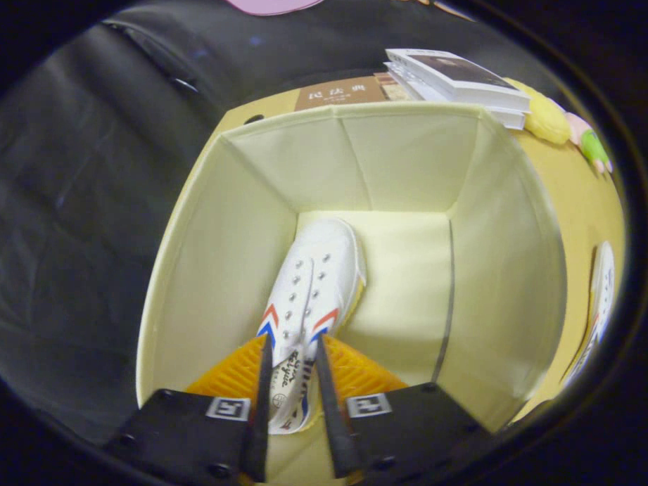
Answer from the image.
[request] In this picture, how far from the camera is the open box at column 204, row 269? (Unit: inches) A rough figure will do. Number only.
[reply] 6
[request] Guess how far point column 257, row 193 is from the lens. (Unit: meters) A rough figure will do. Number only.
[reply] 0.20
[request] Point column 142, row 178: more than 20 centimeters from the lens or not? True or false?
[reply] True
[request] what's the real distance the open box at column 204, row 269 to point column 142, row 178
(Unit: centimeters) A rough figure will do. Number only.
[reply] 57
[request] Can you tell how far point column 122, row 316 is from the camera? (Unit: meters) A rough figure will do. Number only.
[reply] 0.39
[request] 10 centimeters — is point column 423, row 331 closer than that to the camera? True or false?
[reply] False
